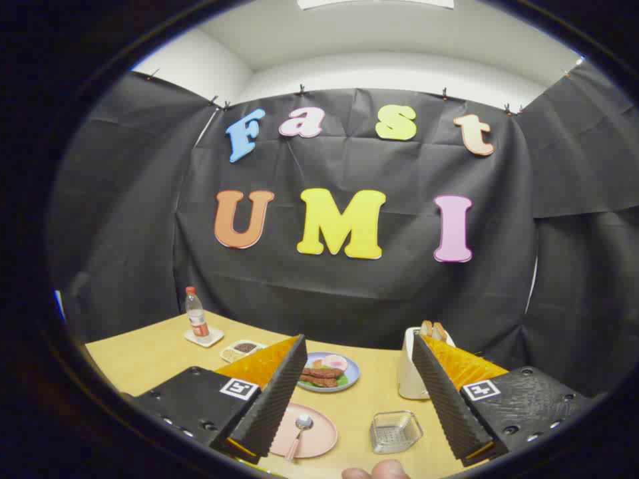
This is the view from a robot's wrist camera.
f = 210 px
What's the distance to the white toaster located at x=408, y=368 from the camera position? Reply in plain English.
Approximately 0.347 m.

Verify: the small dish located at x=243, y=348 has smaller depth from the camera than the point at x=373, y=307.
yes

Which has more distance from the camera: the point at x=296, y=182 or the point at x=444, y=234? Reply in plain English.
The point at x=296, y=182 is the more distant one.

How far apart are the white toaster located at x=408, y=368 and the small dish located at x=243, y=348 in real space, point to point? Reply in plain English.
0.507 m or so.

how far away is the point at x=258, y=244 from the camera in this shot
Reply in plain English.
Estimated at 0.912 m.

